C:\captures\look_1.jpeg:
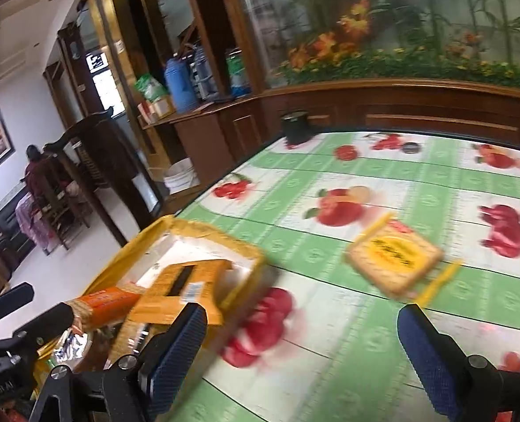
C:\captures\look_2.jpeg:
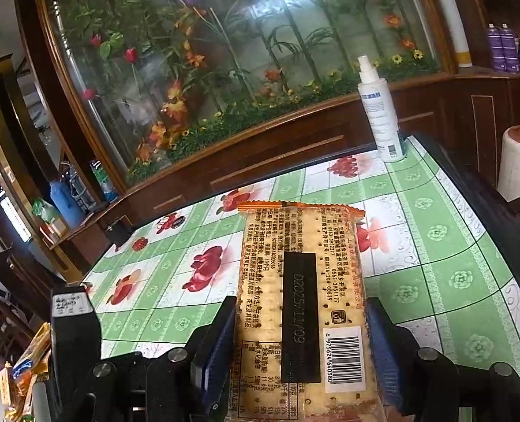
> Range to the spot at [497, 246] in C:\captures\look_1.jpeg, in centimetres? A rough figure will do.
19
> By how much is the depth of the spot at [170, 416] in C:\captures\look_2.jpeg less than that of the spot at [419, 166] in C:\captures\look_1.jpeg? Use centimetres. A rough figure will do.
30
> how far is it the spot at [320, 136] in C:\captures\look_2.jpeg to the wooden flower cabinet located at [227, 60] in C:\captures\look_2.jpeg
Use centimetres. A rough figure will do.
55
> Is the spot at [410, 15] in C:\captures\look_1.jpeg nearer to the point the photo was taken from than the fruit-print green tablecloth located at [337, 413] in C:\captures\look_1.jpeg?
No.
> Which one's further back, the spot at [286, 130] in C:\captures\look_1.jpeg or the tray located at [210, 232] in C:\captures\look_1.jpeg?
spot at [286, 130] in C:\captures\look_1.jpeg
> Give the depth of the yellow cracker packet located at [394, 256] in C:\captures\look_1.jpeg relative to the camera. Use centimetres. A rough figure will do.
21
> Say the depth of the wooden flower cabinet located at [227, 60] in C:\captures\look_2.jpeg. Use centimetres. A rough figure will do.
109
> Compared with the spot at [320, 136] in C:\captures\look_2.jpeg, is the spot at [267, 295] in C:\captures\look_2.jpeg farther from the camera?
No.
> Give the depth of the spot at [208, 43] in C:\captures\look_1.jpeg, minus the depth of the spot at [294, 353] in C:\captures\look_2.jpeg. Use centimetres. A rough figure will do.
121
